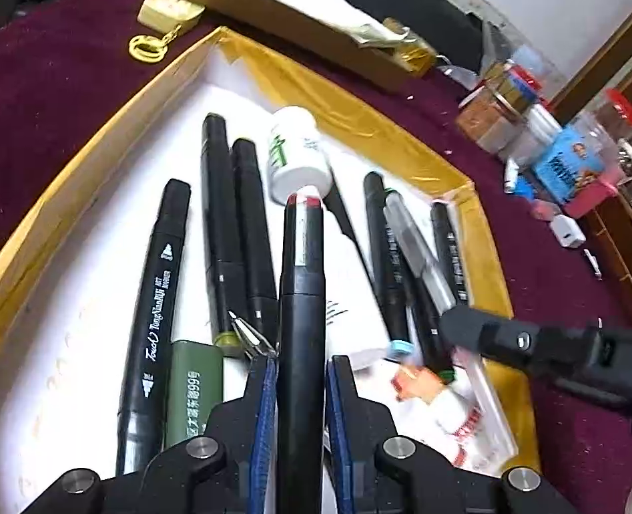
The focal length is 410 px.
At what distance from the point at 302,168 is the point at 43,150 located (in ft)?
0.427

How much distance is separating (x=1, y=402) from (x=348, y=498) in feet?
0.350

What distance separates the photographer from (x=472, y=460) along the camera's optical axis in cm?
17.9

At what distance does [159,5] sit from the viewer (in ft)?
0.889

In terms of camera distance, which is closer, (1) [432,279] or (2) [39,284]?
(2) [39,284]

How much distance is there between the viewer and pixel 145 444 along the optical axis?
0.349 ft

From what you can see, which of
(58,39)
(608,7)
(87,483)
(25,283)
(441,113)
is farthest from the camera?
(608,7)

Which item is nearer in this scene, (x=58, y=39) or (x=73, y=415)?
(x=73, y=415)

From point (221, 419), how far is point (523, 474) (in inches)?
2.65

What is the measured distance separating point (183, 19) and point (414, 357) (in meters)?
0.294

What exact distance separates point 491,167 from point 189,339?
1.636ft

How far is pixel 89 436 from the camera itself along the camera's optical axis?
0.106 m

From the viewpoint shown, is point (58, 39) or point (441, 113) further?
point (441, 113)

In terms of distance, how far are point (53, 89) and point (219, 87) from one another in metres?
0.114

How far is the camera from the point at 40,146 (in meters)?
0.156

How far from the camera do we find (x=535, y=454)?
163mm

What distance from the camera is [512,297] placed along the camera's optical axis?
335mm

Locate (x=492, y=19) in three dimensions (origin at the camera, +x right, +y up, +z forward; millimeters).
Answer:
(798, 1058, 1495)

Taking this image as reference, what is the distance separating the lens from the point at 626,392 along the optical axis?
87mm

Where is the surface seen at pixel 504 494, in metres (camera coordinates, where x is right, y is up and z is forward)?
(0.036, -0.044, 0.063)

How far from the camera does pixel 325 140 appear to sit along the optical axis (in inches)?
11.09

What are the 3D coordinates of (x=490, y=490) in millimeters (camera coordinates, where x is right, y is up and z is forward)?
(35, -46, 68)

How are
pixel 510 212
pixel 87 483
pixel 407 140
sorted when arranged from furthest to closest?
pixel 510 212 → pixel 407 140 → pixel 87 483
